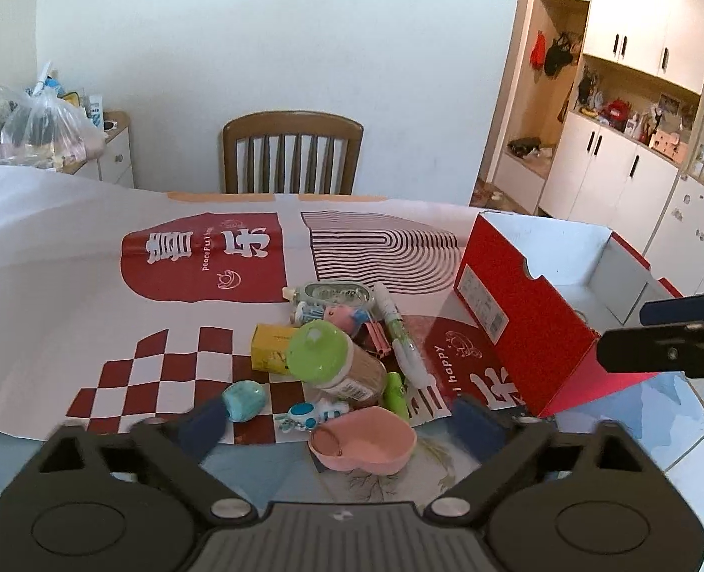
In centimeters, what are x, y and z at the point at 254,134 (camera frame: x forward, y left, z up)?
(106.1, 29.5, 46.8)

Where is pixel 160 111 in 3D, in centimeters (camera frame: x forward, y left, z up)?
(98.0, 59.4, 56.1)

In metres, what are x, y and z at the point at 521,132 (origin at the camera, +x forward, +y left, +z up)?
(2.800, -1.456, 1.330)

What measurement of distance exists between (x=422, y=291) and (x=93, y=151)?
77.4 centimetres

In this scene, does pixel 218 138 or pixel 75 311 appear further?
pixel 218 138

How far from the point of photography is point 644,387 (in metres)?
0.363

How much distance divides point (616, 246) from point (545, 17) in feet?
9.779

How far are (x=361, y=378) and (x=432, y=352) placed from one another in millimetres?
113

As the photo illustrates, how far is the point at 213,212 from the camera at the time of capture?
1.751ft

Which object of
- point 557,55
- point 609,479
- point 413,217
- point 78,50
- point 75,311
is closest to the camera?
point 609,479

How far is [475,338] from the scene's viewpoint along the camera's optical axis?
392 millimetres

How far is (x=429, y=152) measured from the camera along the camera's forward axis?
1.310 m

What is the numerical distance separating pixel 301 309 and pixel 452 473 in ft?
0.669

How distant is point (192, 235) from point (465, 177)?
121.7 cm

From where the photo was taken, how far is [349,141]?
3.844 feet

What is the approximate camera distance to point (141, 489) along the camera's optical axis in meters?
0.057

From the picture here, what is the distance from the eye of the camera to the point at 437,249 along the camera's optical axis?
20.51 inches

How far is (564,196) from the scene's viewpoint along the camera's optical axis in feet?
7.446

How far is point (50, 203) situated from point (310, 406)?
595 millimetres

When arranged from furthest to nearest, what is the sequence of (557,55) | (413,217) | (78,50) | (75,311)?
(557,55) → (78,50) → (413,217) → (75,311)

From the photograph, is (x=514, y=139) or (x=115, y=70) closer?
(x=115, y=70)

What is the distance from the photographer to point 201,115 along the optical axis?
1032 millimetres

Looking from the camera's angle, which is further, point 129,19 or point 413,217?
point 129,19
